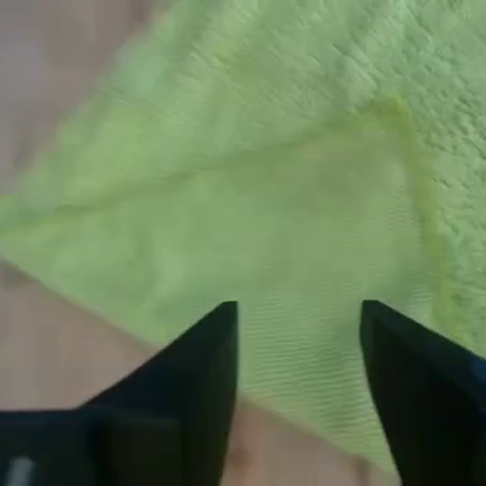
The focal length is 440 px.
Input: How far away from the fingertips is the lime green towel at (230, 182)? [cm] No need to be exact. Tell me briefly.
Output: About 11 cm straight-line.
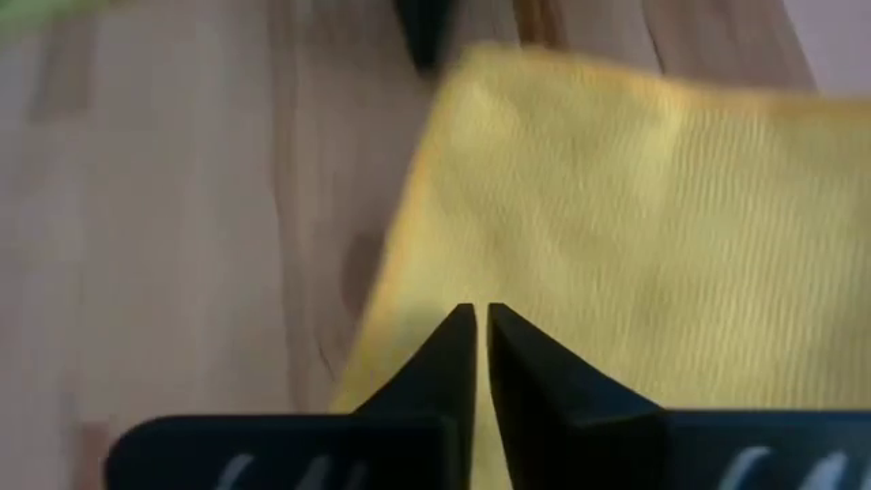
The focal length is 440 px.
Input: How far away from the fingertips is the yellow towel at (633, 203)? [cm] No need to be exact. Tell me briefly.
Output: About 7 cm straight-line.
